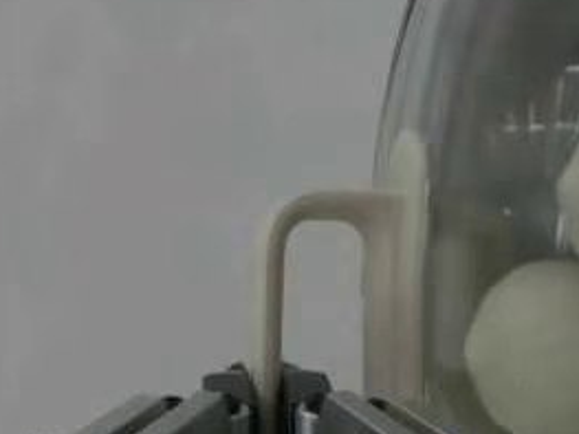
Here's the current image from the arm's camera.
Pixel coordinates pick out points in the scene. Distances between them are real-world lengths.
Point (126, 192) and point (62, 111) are 8 cm apart.
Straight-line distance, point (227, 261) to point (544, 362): 27 cm.
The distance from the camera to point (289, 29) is 55 cm.
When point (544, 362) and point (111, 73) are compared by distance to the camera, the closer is point (544, 362).
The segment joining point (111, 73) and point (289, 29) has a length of 14 cm.
